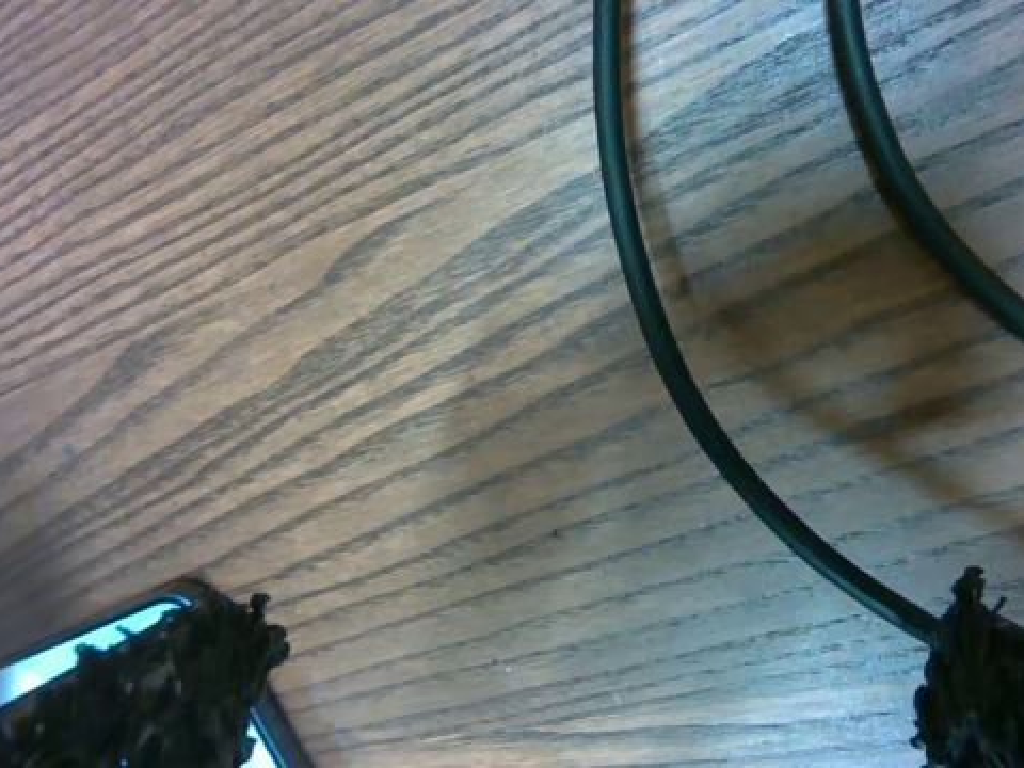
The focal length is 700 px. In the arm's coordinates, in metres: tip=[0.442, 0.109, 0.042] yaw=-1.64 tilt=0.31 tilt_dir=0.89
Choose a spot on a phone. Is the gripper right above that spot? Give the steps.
Phone: pixel (37, 660)
Spot straight below the gripper: (664, 490)
Offset right in the picture ≈ -0.179 m
Offset up in the picture ≈ -0.070 m
Picture right, in the arm's axes = (cos(yaw), sin(yaw)) = (cos(-1.64), sin(-1.64)) = (-0.069, -0.998)
Picture up, in the arm's axes = (-sin(yaw), cos(yaw)) = (0.998, -0.069)
Move = offset right × picture right + offset up × picture up = -0.179 × (-0.069, -0.998) + (-0.070) × (0.998, -0.069) = (-0.058, 0.183) m
New position = tip + move = (0.442, 0.109) + (-0.058, 0.183) = (0.384, 0.292) m
Length of the move = √((-0.058)² + 0.183²) = 0.192 m
Lined up (within 0.02 m)? 0.192 ≥ 0.02, so no
